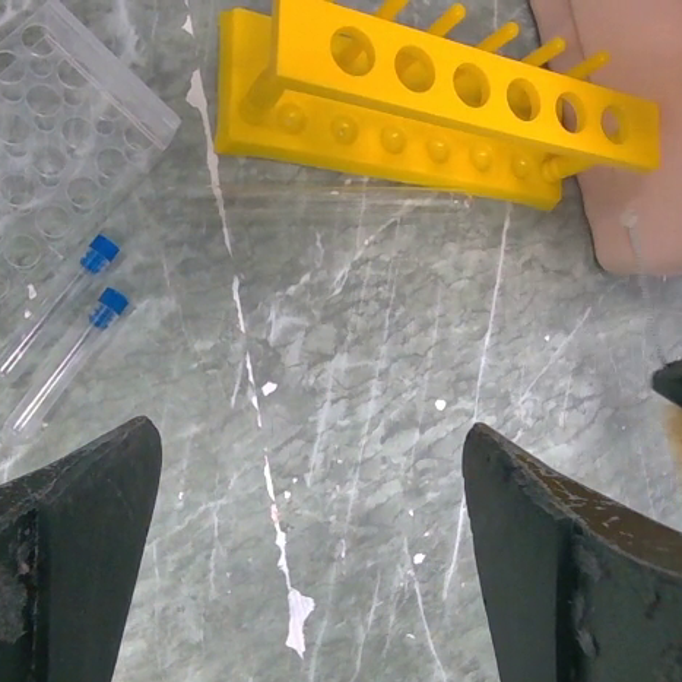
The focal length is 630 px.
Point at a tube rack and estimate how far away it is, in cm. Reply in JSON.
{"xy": [434, 95], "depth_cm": 29.2}
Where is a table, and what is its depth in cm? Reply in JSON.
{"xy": [332, 380], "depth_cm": 36.6}
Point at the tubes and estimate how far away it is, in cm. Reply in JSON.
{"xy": [51, 313], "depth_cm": 30.5}
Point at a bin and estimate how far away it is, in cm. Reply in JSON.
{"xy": [669, 162], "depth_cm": 36.1}
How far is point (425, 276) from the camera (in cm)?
39.4
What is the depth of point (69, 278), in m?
0.309
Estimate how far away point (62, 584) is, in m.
0.096
